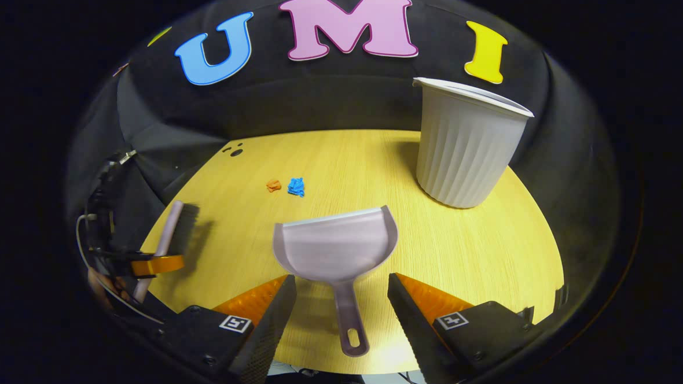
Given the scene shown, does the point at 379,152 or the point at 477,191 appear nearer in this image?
the point at 477,191

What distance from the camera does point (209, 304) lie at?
195mm

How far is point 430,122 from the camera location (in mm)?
268

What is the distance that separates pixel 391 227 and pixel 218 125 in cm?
80.0

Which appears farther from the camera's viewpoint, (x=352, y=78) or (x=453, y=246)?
(x=352, y=78)

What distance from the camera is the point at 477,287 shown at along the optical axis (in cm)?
18.8

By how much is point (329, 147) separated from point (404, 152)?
0.724 ft

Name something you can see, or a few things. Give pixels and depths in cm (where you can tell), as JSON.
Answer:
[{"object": "crumpled blue paper scrap", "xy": [297, 187], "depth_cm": 38.2}, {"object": "tall white ribbed plastic bin", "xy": [463, 145], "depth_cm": 23.1}, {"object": "yellow wood-grain desktop", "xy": [489, 258], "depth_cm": 22.1}, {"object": "crumpled orange paper scrap", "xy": [272, 185], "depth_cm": 39.7}, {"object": "pale lilac plastic broom", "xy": [168, 233]}, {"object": "table", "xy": [338, 158], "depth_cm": 49.0}]

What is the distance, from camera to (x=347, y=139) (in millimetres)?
583

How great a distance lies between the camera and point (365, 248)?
0.271 metres

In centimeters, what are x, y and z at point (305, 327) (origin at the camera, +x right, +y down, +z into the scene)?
(-4.8, 20.8, 18.4)

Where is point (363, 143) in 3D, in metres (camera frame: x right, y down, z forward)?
(0.067, -0.169, 0.549)

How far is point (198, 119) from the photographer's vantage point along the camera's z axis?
57.5 centimetres

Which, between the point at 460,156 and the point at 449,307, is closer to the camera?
the point at 449,307

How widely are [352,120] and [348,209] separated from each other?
41.4cm

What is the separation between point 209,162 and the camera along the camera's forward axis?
1.888 feet

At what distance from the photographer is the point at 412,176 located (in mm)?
405

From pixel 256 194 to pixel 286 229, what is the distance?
158mm
